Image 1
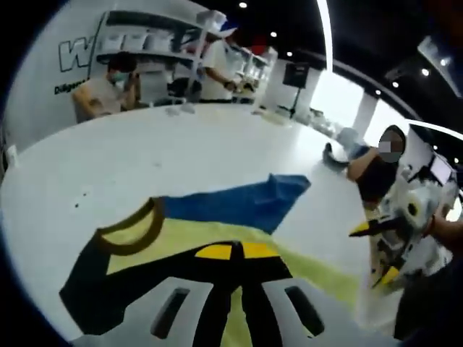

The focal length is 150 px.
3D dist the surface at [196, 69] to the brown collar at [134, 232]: 97.3 in
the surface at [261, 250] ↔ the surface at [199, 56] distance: 100.9 in
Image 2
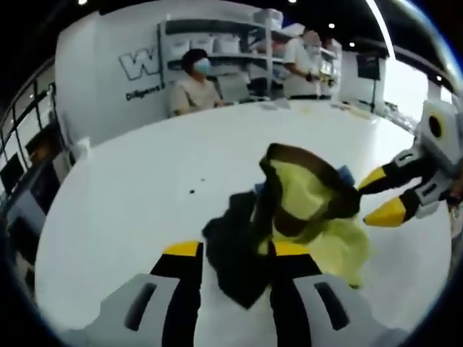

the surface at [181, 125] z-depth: 22.8 in
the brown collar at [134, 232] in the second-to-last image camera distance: 7.5 in
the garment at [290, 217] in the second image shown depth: 4.6 in
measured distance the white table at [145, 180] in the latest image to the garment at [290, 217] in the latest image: 11.5 in
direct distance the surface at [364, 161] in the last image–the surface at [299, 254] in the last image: 16.2 in
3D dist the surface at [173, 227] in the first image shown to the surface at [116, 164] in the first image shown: 9.5 in
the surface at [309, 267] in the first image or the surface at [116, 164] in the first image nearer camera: the surface at [309, 267] in the first image
